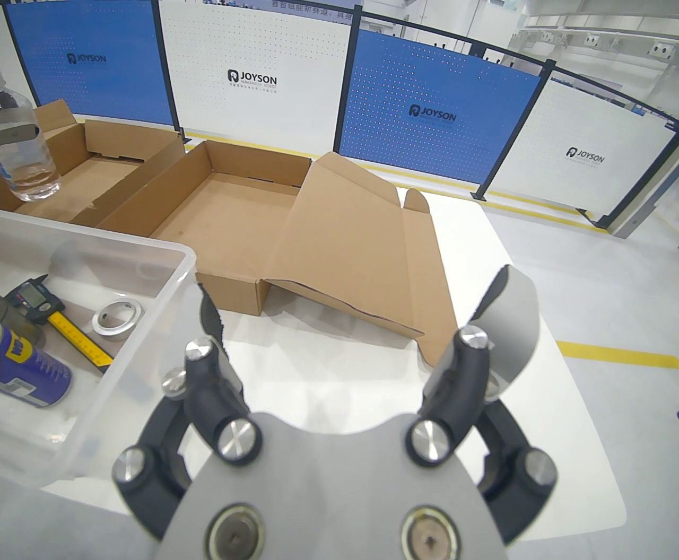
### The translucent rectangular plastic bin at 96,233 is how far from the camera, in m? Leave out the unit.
0.24

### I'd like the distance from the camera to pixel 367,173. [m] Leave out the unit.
0.53

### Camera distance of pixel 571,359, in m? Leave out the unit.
1.25

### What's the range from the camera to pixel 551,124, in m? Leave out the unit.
1.98

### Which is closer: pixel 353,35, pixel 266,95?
pixel 353,35

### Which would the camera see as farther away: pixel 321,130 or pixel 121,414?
pixel 321,130

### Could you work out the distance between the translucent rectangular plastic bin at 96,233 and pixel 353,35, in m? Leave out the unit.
2.27

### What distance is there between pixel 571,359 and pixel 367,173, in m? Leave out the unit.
1.51

